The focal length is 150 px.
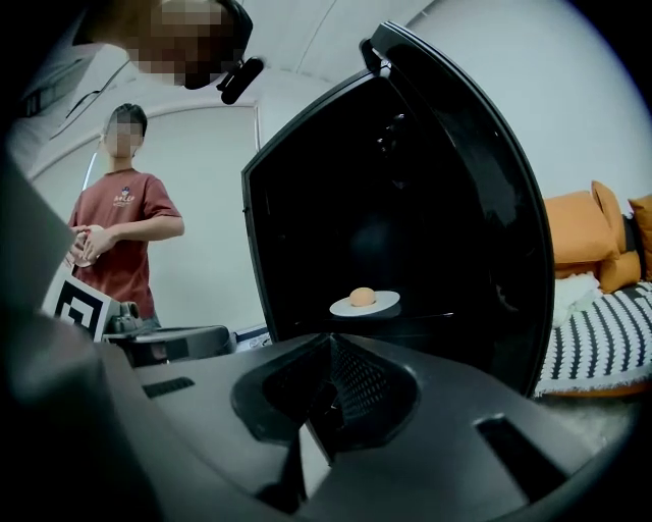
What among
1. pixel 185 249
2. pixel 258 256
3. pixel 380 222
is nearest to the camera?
pixel 258 256

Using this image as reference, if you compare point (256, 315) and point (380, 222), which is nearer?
point (380, 222)

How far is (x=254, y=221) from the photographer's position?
289 millimetres

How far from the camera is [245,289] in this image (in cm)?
94.3

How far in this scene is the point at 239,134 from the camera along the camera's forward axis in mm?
1054

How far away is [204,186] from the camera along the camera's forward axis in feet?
2.933

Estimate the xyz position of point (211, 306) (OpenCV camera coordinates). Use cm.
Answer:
(-74.0, 29.5, 81.5)

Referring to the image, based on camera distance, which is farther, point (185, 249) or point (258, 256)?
point (185, 249)

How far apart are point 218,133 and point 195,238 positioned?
98.2cm

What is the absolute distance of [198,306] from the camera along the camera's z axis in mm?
771

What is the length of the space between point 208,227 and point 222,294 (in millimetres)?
456

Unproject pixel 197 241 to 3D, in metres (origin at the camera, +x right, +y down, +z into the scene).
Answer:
(-0.869, -0.119, 0.836)

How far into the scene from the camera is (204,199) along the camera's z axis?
888 mm

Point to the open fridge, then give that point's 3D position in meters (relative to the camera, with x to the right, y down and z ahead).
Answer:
(408,203), at (0.218, -0.156, 0.393)

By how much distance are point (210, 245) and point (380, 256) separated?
40.60 inches

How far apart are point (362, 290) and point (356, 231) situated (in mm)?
234

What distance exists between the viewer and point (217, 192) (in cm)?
93.9

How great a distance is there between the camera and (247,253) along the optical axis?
3.222 ft

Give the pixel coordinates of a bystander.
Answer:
[117, 233]
